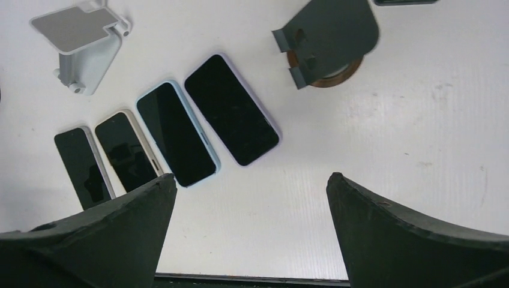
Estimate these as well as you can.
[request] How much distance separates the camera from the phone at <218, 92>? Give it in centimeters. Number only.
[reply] 35.1
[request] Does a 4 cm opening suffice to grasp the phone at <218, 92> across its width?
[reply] no
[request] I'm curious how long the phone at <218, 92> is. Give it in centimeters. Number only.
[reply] 14.6
